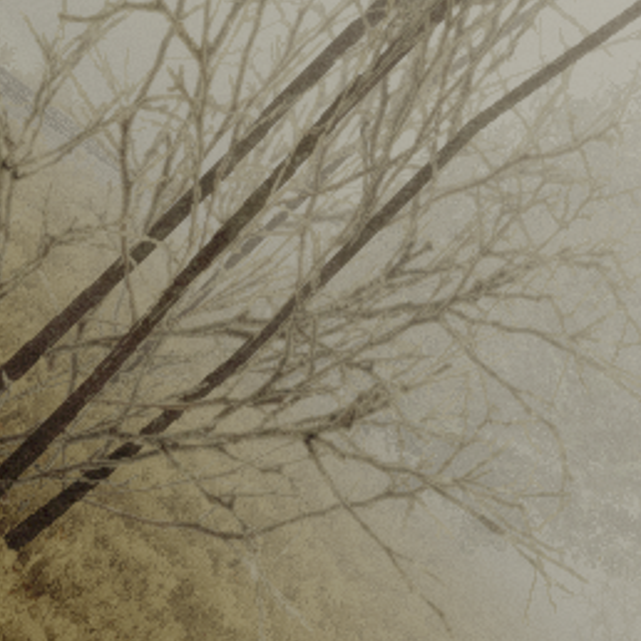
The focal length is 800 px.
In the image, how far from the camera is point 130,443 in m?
5.82

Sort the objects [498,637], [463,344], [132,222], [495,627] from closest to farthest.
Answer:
[463,344] < [132,222] < [498,637] < [495,627]

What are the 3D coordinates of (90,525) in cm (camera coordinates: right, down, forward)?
(-201, 174, 681)

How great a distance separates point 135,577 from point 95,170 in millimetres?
20488

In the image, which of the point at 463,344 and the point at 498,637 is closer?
the point at 463,344

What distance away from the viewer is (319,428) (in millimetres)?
5201

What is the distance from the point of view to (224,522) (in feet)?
34.3

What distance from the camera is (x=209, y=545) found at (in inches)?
372

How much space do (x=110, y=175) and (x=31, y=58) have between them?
90.5 ft

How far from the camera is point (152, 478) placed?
8.83 meters

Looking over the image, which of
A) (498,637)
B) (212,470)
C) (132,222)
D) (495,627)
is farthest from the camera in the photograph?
(495,627)

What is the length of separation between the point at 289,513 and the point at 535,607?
32560mm

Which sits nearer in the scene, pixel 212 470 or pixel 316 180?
pixel 316 180

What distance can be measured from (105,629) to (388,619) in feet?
31.8

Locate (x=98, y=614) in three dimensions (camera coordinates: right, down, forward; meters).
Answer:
(-1.71, 2.19, 6.05)

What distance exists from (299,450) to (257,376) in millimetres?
3597

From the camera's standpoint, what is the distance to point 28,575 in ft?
20.6

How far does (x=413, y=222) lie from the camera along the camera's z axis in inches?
228

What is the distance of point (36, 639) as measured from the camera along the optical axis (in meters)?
5.32

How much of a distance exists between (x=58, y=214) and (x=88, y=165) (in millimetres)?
10483

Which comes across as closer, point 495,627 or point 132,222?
point 132,222

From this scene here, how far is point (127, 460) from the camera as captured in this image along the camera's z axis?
5668 millimetres

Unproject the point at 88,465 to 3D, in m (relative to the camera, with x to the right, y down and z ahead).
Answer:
(-1.68, 1.02, 5.60)
